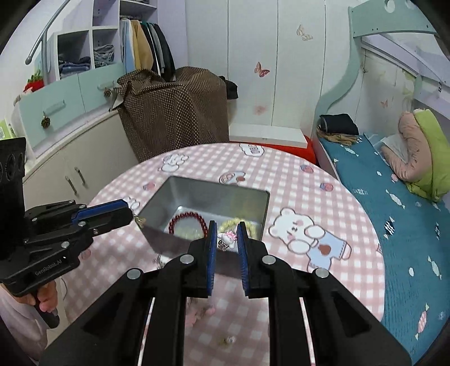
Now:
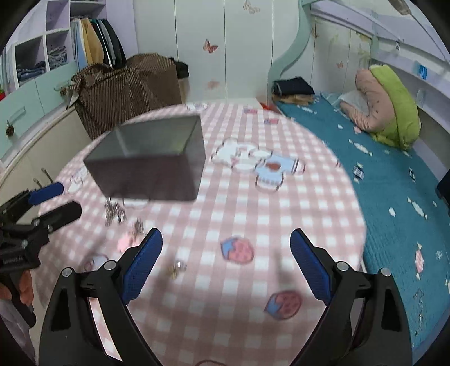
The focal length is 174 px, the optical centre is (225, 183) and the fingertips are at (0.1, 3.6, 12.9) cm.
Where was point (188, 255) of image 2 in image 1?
[239, 330]
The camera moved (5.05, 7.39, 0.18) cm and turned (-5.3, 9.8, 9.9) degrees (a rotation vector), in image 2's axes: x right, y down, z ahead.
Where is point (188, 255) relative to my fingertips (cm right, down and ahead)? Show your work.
Match in image 1: (239, 330)
Lens distortion: too large to triangulate
Depth by eye ≈ 15.1 cm
Right of the camera ≈ -3.4 cm
Down from the camera ≈ 6.8 cm
From the fingertips = (right, down, depth) − fingertips = (-3.4, 6.8, 15.1) − (0.1, 3.6, 12.9) = (-3.5, 3.2, 2.2) cm
If I closed now, would that point be between the fingertips? no
